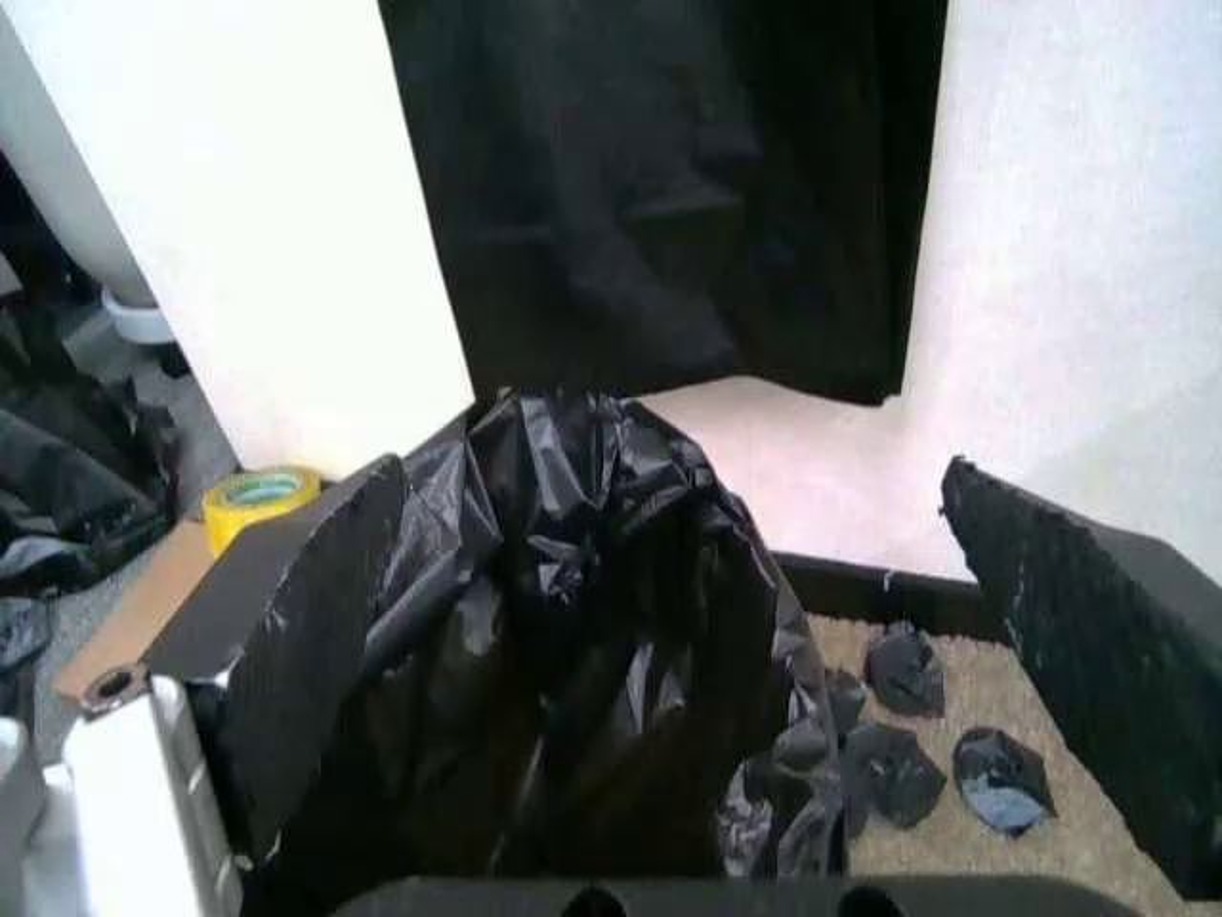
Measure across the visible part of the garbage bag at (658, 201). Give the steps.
Actual size ≈ 30.8 cm
Opposite edges: (426, 201), (923, 201)
Apparent size = 923 - 426 = 497 px
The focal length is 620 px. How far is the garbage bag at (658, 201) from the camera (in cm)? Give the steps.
Distance = focal length × actual size / apparent size = 620 × 30.8 / 497 = 38.4 cm
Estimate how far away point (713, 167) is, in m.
0.386
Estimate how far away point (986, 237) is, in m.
0.396
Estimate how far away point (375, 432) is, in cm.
68.7
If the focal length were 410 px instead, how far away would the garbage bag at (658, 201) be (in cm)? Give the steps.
Distance = focal length × actual size / apparent size = 410 × 30.8 / 497 = 25.4 cm
